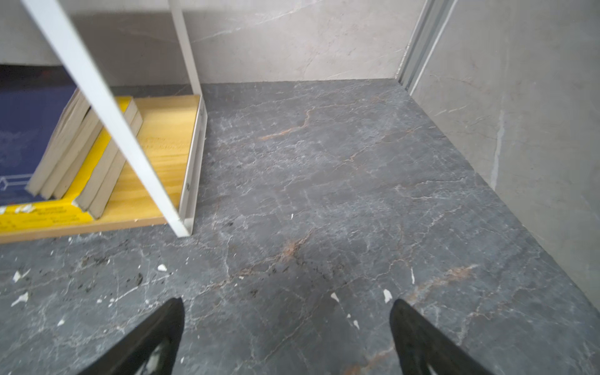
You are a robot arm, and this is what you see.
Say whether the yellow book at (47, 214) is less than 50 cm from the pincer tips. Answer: yes
